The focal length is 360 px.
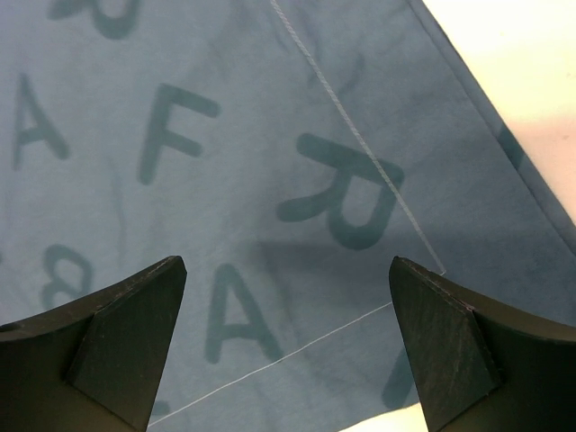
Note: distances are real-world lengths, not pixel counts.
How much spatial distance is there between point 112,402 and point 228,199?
0.394ft

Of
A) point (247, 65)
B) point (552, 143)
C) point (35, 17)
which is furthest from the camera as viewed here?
point (35, 17)

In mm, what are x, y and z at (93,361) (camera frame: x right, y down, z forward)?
(-44, 34, 81)

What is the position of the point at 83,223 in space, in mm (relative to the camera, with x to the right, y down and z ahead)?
(-131, 6, 229)

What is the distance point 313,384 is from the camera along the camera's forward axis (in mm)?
194

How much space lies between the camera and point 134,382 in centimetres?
10.2

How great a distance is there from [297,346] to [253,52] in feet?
0.516

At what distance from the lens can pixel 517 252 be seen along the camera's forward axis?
6.13 inches

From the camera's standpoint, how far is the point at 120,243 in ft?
0.726

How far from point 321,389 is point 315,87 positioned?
159 millimetres

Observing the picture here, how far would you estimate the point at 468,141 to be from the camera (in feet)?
0.511

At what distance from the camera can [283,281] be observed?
0.627ft

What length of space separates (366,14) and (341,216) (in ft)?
0.311

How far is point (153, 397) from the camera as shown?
0.116 m

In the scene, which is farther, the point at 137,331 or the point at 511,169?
the point at 511,169

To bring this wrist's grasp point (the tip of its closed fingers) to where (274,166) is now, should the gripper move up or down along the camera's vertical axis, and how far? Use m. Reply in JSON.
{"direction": "up", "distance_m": 0.046}

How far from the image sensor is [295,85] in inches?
6.92

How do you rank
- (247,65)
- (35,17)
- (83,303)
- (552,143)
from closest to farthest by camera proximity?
1. (83,303)
2. (552,143)
3. (247,65)
4. (35,17)

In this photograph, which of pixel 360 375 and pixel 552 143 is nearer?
pixel 552 143

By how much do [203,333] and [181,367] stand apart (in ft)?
0.099

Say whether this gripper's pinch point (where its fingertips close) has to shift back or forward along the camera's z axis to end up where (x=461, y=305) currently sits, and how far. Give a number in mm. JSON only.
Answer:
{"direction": "back", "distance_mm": 60}

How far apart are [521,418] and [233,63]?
181 mm

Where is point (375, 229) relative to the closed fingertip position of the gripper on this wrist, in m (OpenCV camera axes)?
(0.044, -0.014, 0.024)

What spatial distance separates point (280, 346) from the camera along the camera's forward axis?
0.197 m

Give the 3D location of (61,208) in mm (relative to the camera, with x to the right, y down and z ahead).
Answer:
(-148, -4, 232)

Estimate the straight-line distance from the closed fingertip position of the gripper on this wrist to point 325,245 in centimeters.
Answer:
3.9

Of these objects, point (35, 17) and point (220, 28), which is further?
point (35, 17)
